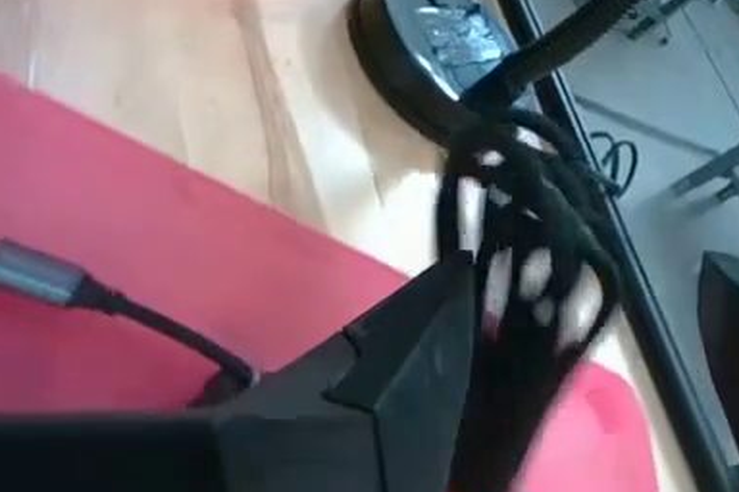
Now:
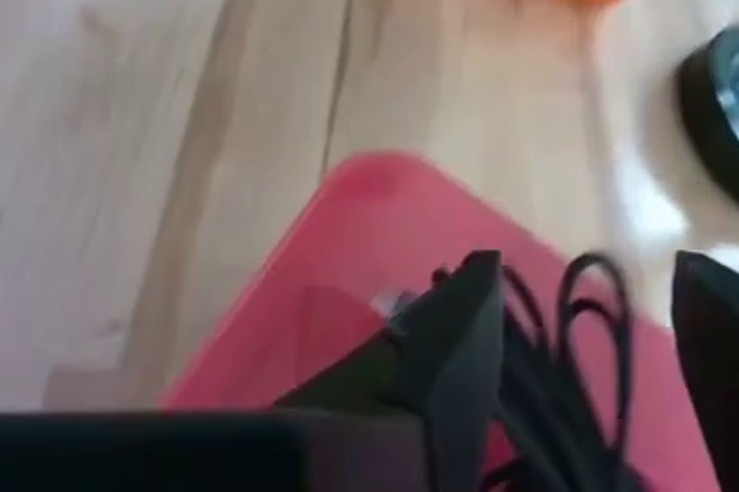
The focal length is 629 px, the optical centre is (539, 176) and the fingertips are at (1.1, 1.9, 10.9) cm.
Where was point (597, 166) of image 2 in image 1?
[262, 96]
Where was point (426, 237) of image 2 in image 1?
[17, 165]
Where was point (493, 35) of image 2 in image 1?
out of view
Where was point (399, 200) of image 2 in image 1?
out of view
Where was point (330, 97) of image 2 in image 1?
out of view
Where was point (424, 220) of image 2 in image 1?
out of view
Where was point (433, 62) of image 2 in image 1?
out of view
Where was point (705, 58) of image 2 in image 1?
out of view
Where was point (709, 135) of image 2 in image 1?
[387, 64]
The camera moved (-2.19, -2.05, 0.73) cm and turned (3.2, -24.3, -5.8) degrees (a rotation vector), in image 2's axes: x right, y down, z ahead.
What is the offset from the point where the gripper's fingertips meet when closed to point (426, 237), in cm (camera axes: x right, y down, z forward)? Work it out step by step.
Same point in image 1: (17, 165)
Lens distortion: small
With the camera's turn undone = (17, 165) rotated by (-3.2, 24.3, 5.8) degrees = (367, 169)
Parallax in y = 169 - 237 = -68 px
Pixels from centre = 169 - 176 = -7 px
Depth = (focal length * move down - pixels from centre * move ahead) / parallax = (629 * (-2.05) - (-7) * 0.73) / (-68) = (-1289.45 - (-5.11)) / (-68) = -1284.34 / (-68) = 18.9 cm
Right of the camera = (x - centre x) * depth / focal length = (426 - 539) * 18.9 / 629 = -3.4 cm
Down from the camera = (y - centre y) * depth / focal length = (237 - 176) * 18.9 / 629 = 1.8 cm
From the fingertips = (right, down, depth) - fingertips = (-3.4, 1.8, 18.9) - (1.1, 1.9, 10.9) = (-4.5, -0.1, 8.0) cm
Would closing now pinch that exact spot? no
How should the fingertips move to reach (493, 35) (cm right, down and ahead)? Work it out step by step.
Same point in image 1: out of view, so can't triangulate
Estimated depth ~ 30.0 cm
Right of the camera = (x - centre x) * depth / focal length = (493 - 539) * 30.0 / 629 = -2.2 cm
Down from the camera = (y - centre y) * depth / focal length = (35 - 176) * 30.0 / 629 = -6.7 cm
From the fingertips = (right, down, depth) - fingertips = (-2.2, -6.7, 30.0) - (1.1, 1.9, 10.9) = (-3.3, -8.6, 19.1) cm
Would closing now pinch that exact spot? no
